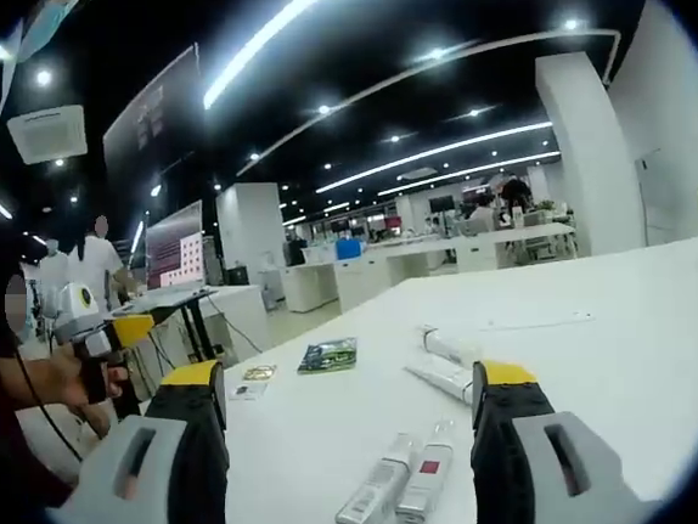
In this picture, how far from the camera is the spot at pixel <507, 124>?

3.59 metres.

The spot at pixel <210, 347> — depth?

0.76 metres.

Along the viewing direction, how far away is the spot at pixel <466, 157>?

4.92 metres.

depth of the spot at pixel <319, 88> relative to the spot at pixel <298, 405>, how much more

2.13 metres.

depth of the spot at pixel <501, 152>

4.59 metres.

